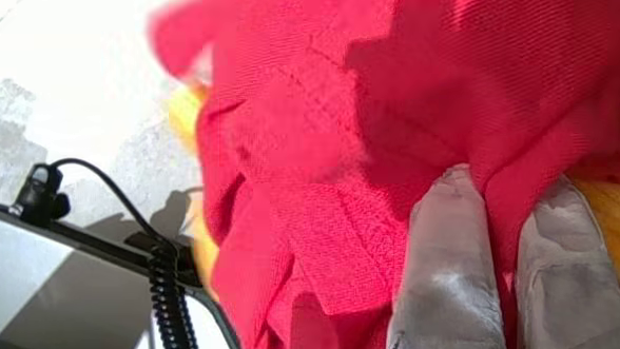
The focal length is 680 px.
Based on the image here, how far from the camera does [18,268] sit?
59.9 cm

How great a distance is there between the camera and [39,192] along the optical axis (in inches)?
24.87

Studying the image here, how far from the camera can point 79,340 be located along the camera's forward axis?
588 mm

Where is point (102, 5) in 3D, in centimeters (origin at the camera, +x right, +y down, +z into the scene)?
(-24.1, -20.1, 88.2)

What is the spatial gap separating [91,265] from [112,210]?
0.895ft

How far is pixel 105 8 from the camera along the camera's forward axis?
0.881 m

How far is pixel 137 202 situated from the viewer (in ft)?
2.787

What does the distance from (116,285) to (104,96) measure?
349 mm

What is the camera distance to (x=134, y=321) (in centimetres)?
58.1

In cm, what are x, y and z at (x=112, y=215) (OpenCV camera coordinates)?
(-22.6, 4.9, 85.1)

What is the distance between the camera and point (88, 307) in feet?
1.929

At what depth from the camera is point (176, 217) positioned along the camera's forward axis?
838 millimetres

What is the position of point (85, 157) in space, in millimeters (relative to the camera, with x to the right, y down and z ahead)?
(-258, -19, 866)

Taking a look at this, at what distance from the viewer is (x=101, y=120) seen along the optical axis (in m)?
0.867
